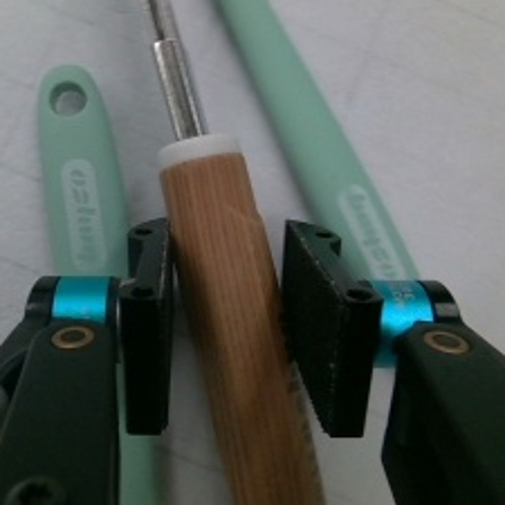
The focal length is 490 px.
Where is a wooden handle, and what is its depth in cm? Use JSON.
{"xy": [218, 239], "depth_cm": 8.4}
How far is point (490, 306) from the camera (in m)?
0.113
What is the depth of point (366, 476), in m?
0.110
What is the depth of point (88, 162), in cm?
10.9
